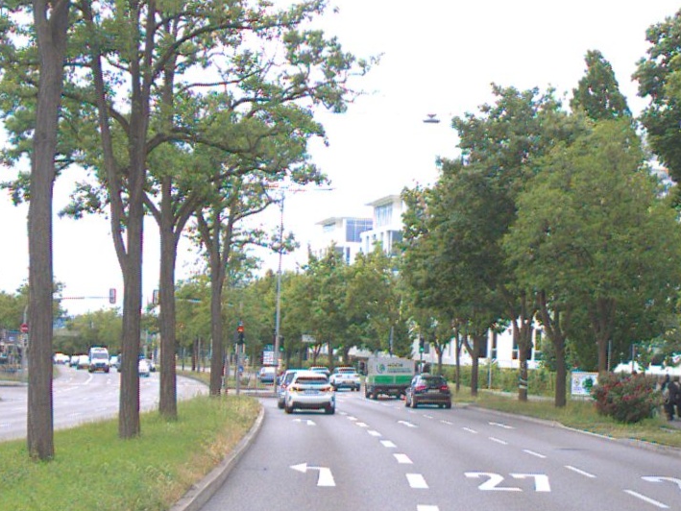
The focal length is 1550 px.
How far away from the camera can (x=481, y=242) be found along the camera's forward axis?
56234mm

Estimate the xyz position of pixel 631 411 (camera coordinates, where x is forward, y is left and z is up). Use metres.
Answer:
(46.98, -8.90, -4.53)

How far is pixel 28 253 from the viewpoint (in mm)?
18832

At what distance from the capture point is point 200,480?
19.2 m

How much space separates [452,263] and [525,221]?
7481 millimetres

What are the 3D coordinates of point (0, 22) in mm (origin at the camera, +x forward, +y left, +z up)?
(27065, 5812, 3774)

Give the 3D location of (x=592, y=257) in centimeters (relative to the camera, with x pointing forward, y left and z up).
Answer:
(5523, -899, -9)

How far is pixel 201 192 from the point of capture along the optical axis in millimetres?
32255

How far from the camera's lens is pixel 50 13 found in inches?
753

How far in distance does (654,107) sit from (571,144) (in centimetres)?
2389

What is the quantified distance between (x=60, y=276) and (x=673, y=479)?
10652 millimetres

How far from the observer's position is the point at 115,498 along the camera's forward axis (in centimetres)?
1332

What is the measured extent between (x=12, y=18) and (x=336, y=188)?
32.7 feet

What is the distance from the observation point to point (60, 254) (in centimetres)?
1936

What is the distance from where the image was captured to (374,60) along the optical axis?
3738cm

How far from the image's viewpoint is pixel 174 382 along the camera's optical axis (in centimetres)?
3666
